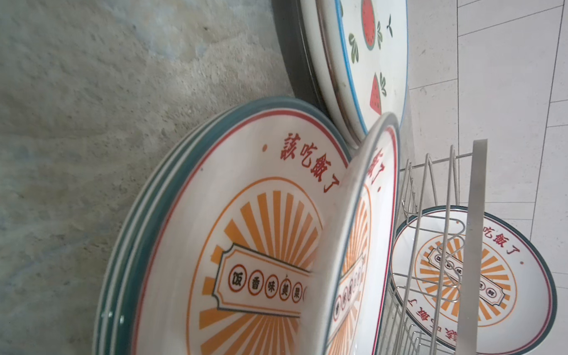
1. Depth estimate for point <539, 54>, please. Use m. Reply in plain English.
I'd estimate 0.440 metres.
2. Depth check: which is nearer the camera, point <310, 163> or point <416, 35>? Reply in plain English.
point <310, 163>
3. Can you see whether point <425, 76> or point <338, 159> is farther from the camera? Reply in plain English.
Looks like point <425, 76>.
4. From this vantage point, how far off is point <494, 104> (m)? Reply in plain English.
The depth is 0.491 metres.
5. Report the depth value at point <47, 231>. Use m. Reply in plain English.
It's 0.090 metres away.
